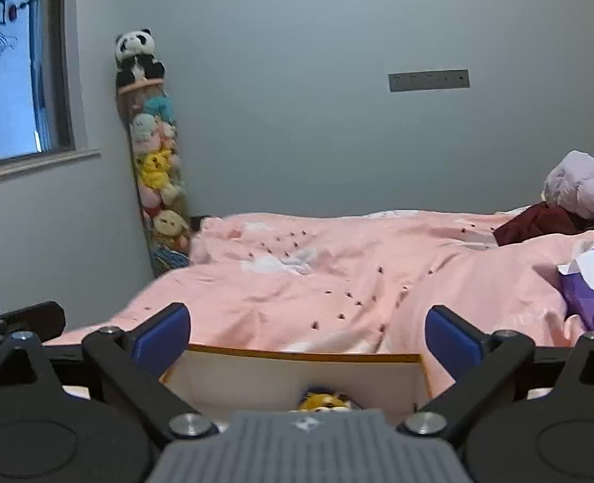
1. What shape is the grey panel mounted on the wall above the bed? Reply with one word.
Rectangular
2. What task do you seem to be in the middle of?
Possibly reaching into an open box
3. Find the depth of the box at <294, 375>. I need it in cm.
47 cm.
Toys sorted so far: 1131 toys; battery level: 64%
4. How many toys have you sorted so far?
I have sorted 1131 toys so far.
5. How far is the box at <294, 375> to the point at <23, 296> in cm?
136 cm.
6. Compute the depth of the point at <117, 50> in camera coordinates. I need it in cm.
186 cm.
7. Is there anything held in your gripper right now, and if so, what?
Nothing, it looks empty
